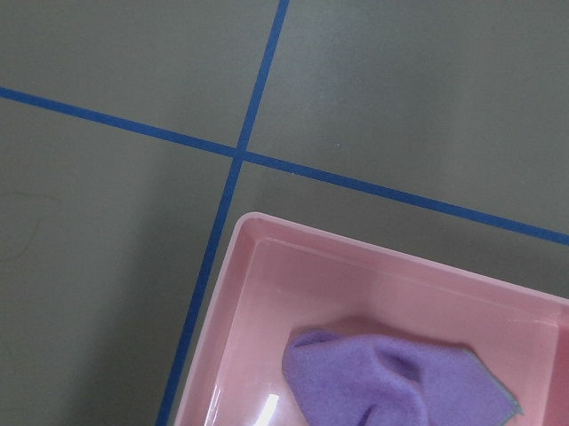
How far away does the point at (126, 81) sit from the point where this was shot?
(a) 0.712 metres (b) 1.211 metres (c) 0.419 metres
c
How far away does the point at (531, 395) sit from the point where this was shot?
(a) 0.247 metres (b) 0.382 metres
b
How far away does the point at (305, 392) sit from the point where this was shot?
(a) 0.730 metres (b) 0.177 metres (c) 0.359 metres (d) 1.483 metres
c
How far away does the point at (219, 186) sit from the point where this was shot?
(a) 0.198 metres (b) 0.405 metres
b
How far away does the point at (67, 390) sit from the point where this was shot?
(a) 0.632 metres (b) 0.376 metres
b
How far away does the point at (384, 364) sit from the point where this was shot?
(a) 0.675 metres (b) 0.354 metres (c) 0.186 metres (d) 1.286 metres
b
